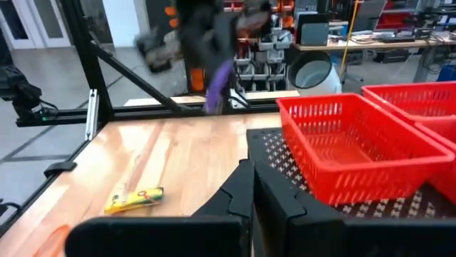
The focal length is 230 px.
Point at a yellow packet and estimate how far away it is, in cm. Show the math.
Pixel: (143, 198)
Opposite edges: (107, 205), (163, 193)
Size in the image = √((163 - 107)² + (205 - 193)²) = 57 px
Physical size ≈ 10.4 cm
Distance from the camera = focal length × physical size / size in the image = 230 × 10.4 / 57 = 42.0 cm
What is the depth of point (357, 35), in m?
2.510
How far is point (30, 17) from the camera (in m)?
4.546
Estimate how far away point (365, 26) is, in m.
3.099
